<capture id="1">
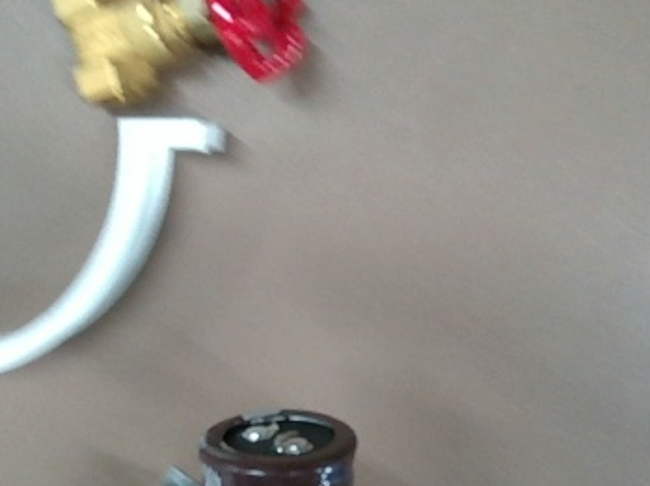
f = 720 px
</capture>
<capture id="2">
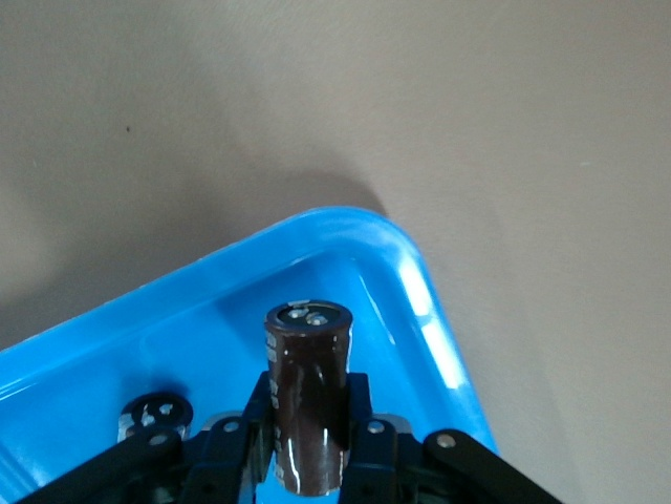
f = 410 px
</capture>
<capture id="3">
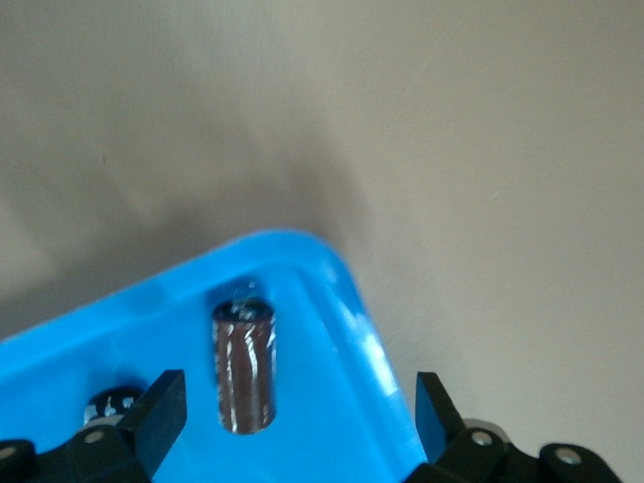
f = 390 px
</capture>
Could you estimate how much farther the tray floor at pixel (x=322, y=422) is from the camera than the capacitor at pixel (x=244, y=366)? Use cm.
Estimated 5.6 cm.
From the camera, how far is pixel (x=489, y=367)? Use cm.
Its depth is about 23.4 cm.
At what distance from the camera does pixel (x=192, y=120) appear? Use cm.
Pixel (x=192, y=120) sits about 17.8 cm away.
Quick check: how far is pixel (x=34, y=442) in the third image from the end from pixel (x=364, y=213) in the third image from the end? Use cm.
Roughly 15.3 cm in a straight line.
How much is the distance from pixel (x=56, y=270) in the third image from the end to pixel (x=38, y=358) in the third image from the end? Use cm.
About 3.5 cm apart.
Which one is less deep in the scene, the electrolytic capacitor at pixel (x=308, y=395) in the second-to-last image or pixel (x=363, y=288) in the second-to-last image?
Going with the electrolytic capacitor at pixel (x=308, y=395) in the second-to-last image.
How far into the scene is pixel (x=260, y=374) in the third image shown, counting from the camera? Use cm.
About 17.3 cm.
